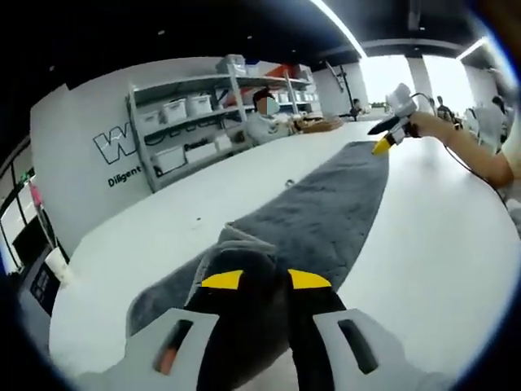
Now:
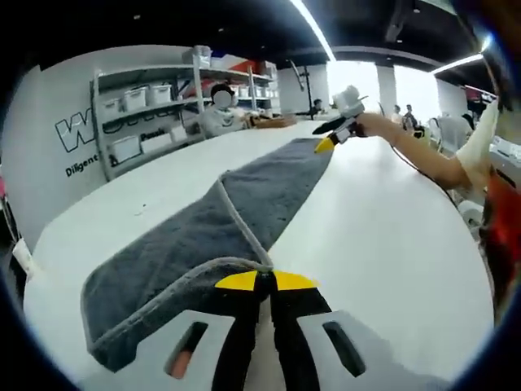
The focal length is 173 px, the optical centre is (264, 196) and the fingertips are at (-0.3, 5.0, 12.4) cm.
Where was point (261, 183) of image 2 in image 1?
[330, 194]
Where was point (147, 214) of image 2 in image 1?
[203, 228]
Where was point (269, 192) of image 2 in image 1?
[342, 204]
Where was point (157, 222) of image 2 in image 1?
[214, 240]
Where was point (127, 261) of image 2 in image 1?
[182, 282]
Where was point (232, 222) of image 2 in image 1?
[308, 240]
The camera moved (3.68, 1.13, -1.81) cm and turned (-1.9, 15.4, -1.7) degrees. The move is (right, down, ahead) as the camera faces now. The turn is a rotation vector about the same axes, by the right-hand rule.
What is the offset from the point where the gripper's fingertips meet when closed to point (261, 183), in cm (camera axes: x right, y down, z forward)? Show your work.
Same point in image 1: (330, 194)
Lens distortion: too large to triangulate
Depth by eye ≈ 31.2 cm
Right of the camera ≈ -0.4 cm
Down from the camera ≈ -2.2 cm
From the fingertips = (right, down, depth) − fingertips = (-0.4, -2.2, 31.2) − (-0.3, 5.0, 12.4) = (-0.1, -7.2, 18.8) cm
Would the fingertips close on that exact spot? no
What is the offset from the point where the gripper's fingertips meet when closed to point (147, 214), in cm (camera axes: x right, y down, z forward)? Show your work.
Same point in image 1: (203, 228)
Lens distortion: too large to triangulate
Depth by eye ≈ 27.1 cm
Right of the camera ≈ -21.8 cm
Down from the camera ≈ 3.5 cm
From the fingertips = (right, down, depth) − fingertips = (-21.8, 3.5, 27.1) − (-0.3, 5.0, 12.4) = (-21.5, -1.5, 14.7) cm
Would the fingertips close on that exact spot? no
